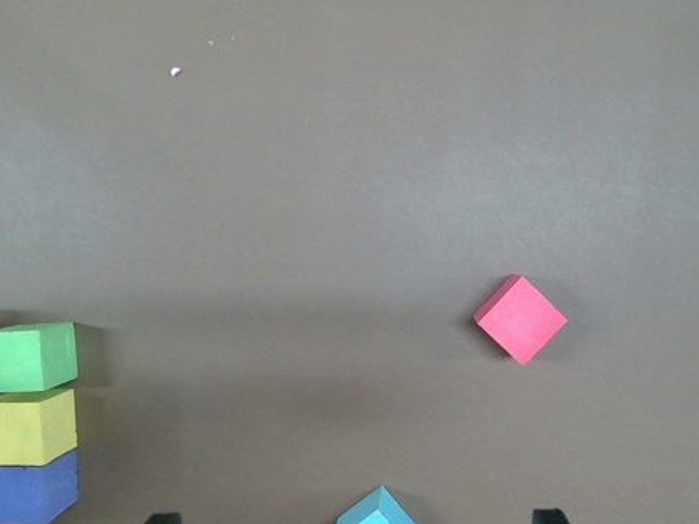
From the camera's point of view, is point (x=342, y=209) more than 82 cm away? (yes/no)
no

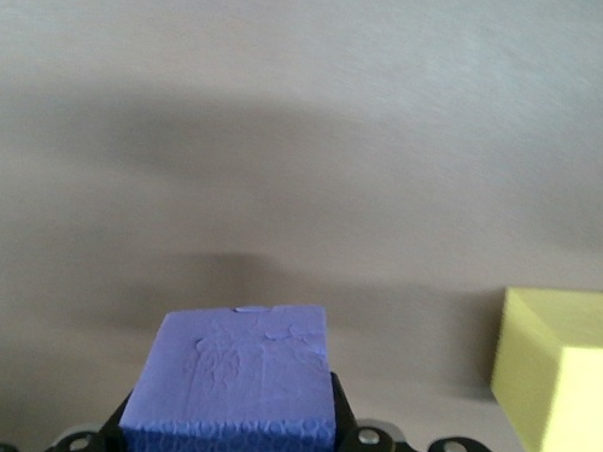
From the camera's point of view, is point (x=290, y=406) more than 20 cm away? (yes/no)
no

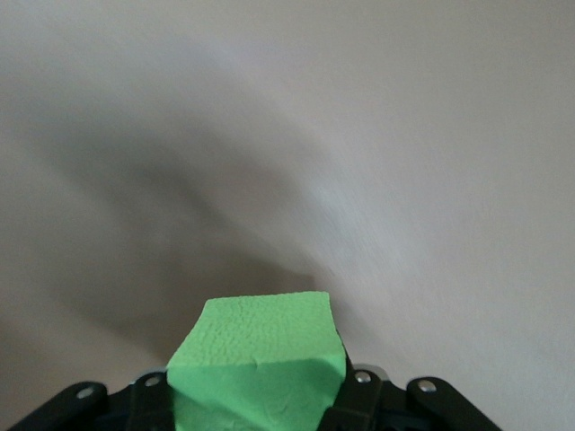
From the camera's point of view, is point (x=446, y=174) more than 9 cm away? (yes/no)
yes

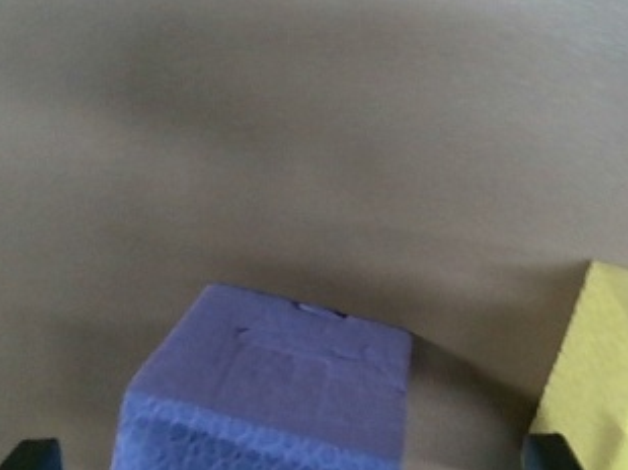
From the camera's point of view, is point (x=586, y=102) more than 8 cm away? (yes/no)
yes

